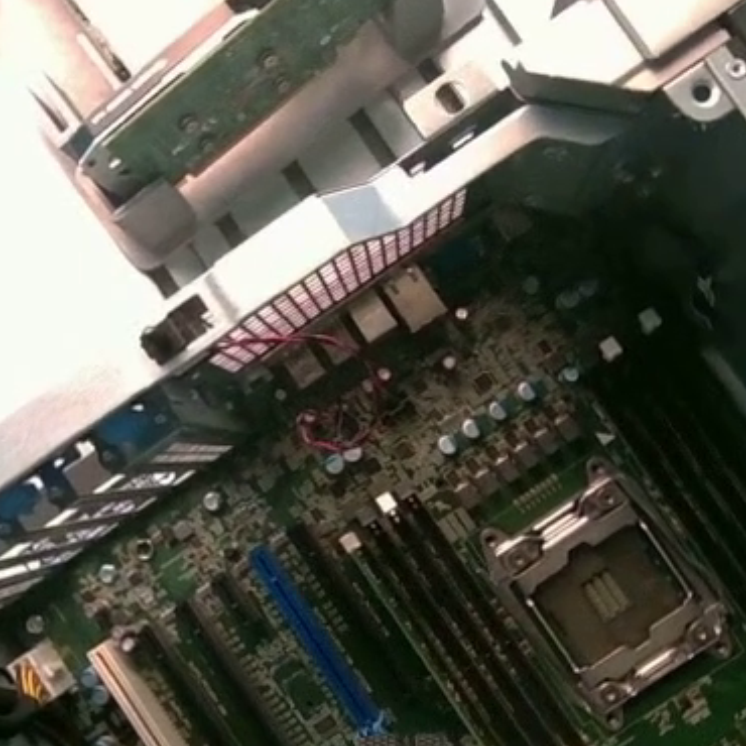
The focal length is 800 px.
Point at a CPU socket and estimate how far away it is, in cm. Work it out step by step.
Location: (603, 587)
Endpoints: (555, 512), (660, 677)
Apparent span = √((660 − 555)² + (677 − 512)²) = 196 px
Real span ≈ 8.3 cm
Distance from the camera = focal length × real span ÷ apparent span = 800 × 8.3 ÷ 196 = 33.9 cm
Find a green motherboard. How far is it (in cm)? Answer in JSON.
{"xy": [309, 601], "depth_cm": 35.5}
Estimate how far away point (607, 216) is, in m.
0.333
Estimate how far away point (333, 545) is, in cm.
35.3
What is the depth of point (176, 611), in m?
0.351
